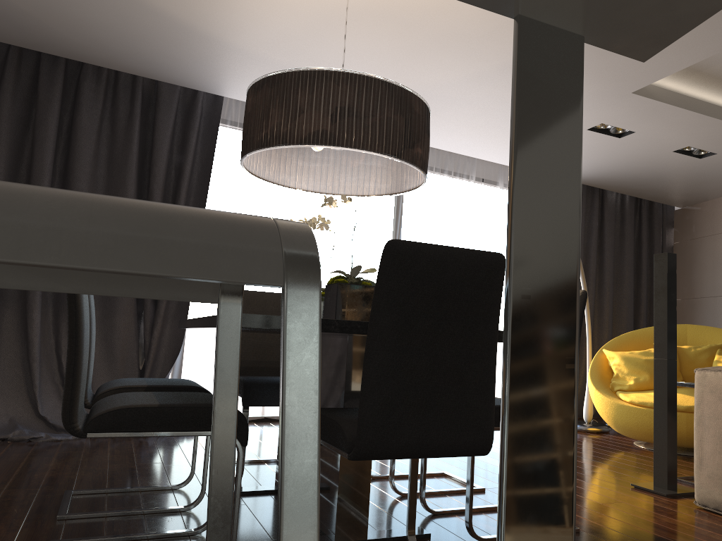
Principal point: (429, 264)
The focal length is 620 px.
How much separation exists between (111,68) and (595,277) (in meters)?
4.98

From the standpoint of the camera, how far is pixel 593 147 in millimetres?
5461

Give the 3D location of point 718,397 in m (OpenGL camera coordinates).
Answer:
(1.32, -0.61, -2.83)

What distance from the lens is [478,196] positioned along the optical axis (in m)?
6.52

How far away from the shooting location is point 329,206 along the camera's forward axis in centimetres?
234

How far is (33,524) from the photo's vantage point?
2.19 metres

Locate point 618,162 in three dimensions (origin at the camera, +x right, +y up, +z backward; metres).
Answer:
(1.78, 0.96, -5.84)

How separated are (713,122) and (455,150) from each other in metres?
2.17

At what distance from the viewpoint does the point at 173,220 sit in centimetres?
46

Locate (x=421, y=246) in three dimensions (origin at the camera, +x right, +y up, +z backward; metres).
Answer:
(-0.02, 0.05, -1.61)

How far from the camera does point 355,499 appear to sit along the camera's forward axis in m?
2.16

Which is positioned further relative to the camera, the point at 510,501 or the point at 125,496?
the point at 125,496

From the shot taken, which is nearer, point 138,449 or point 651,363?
point 138,449

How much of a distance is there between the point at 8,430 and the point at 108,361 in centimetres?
77

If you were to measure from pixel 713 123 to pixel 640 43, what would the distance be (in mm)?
4778

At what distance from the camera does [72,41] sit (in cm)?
394

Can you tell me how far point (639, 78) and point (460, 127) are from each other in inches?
61.4

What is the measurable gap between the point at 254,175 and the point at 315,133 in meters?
0.60

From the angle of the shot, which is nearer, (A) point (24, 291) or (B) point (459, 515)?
(B) point (459, 515)

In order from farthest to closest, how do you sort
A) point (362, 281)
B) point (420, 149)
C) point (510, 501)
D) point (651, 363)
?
point (651, 363), point (420, 149), point (362, 281), point (510, 501)

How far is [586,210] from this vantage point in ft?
22.8

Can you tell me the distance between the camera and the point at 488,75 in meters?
4.13

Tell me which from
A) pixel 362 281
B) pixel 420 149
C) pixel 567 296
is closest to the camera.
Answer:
pixel 567 296
